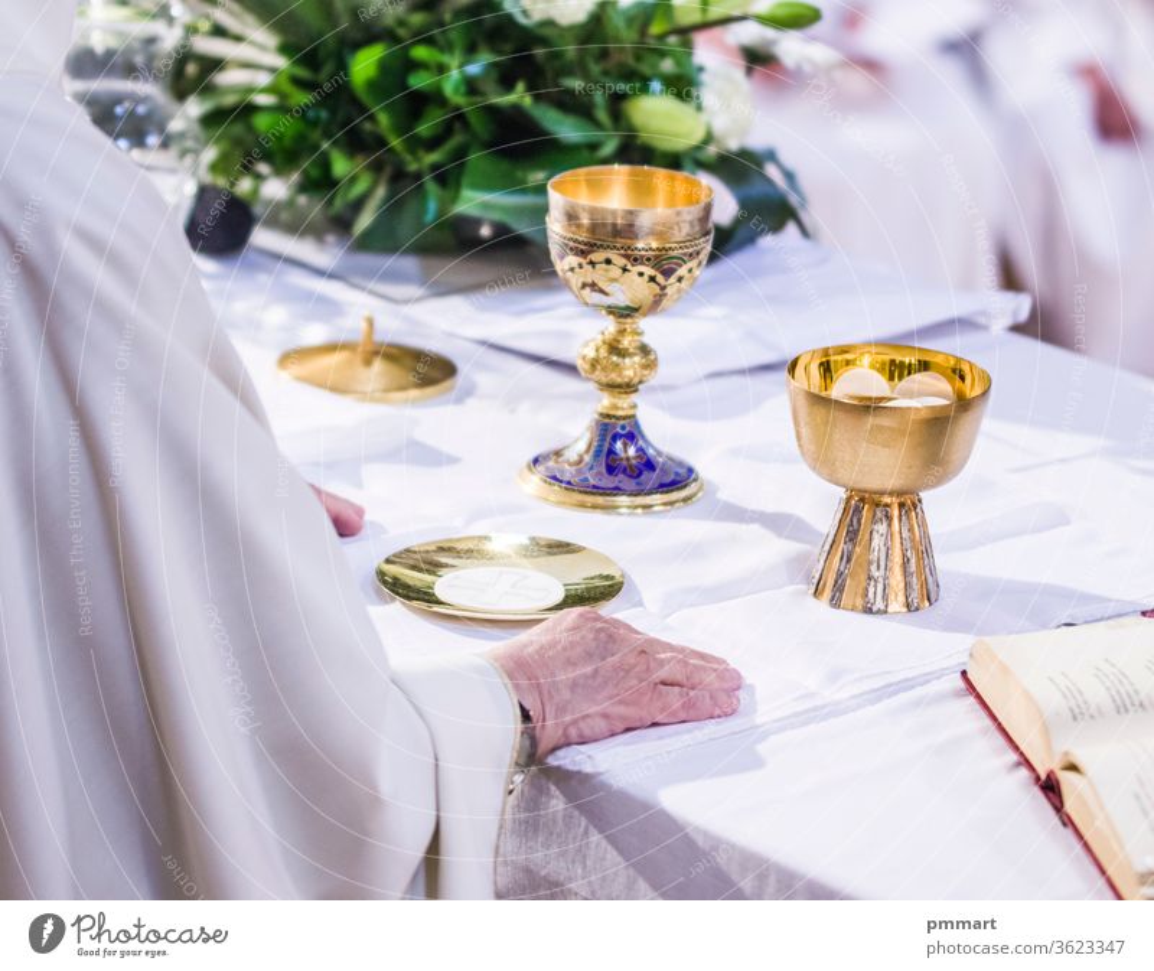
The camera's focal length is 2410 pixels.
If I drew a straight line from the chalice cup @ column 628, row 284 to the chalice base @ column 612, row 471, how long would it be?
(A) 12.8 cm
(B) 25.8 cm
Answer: A
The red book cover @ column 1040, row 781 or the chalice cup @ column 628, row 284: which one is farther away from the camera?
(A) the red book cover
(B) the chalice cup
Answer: B
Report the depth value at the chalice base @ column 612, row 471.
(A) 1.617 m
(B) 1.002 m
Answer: A
